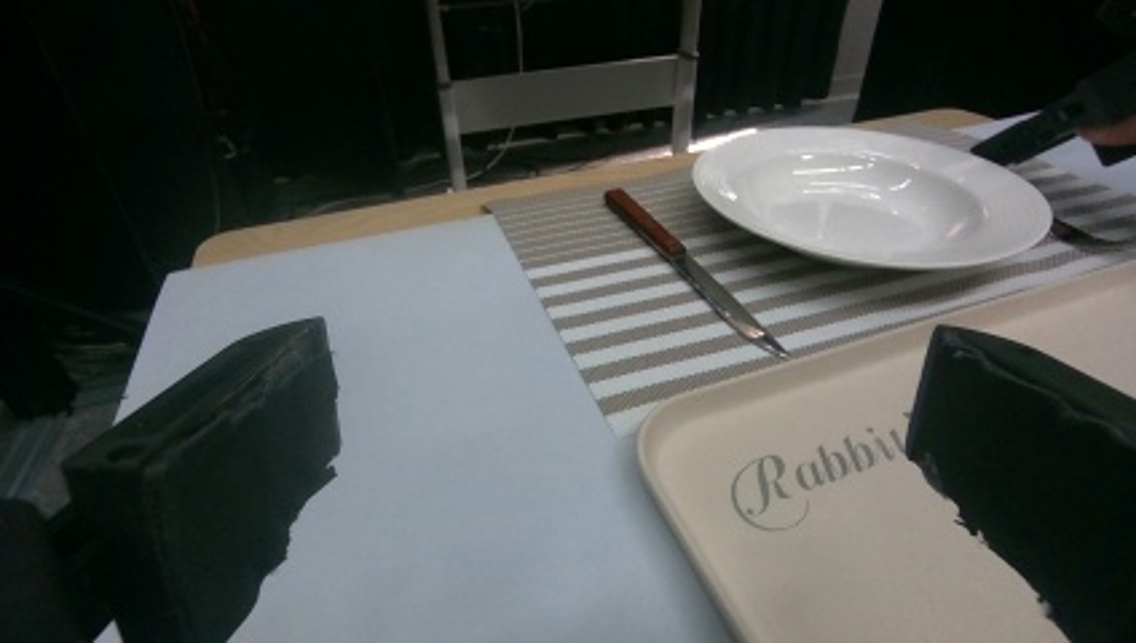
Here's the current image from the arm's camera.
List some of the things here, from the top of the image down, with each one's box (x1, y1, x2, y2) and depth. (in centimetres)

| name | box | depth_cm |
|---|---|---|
| white metal chair | [426, 0, 702, 190] | 171.8 |
| white plate | [694, 126, 1053, 271] | 42.4 |
| striped placemat | [488, 126, 1136, 437] | 31.3 |
| knife with wooden handle | [603, 188, 790, 359] | 42.8 |
| fork | [1050, 217, 1136, 252] | 38.8 |
| beige tray | [638, 263, 1136, 643] | 22.7 |

